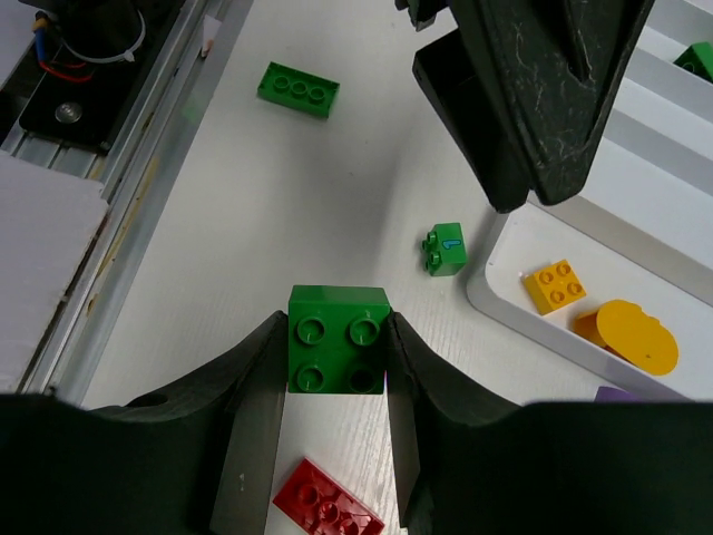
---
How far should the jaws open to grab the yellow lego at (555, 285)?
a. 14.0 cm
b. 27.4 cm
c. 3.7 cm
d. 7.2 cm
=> c.
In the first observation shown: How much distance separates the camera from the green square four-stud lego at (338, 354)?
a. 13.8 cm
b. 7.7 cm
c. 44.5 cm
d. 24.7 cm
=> a.
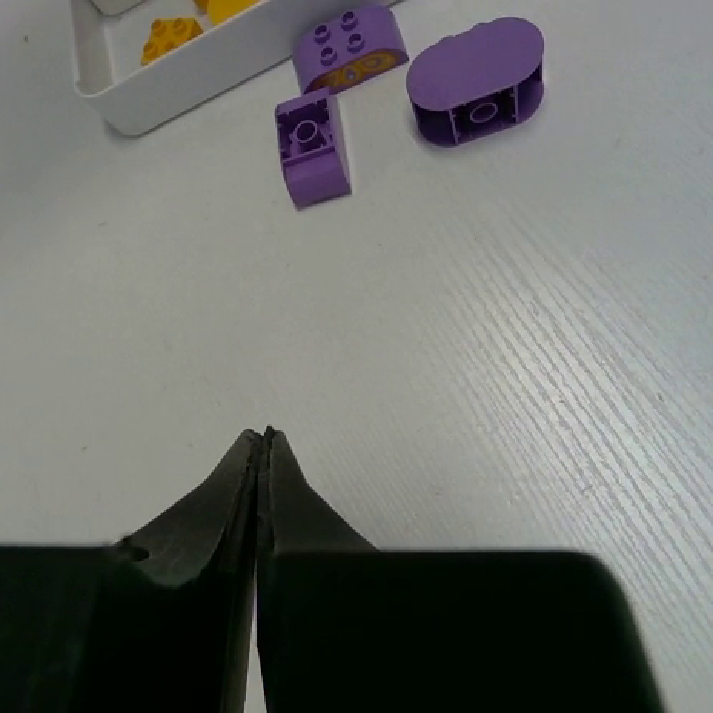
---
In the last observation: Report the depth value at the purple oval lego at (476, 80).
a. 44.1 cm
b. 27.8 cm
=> b.
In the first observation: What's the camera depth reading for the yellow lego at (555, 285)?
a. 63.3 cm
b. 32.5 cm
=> b.
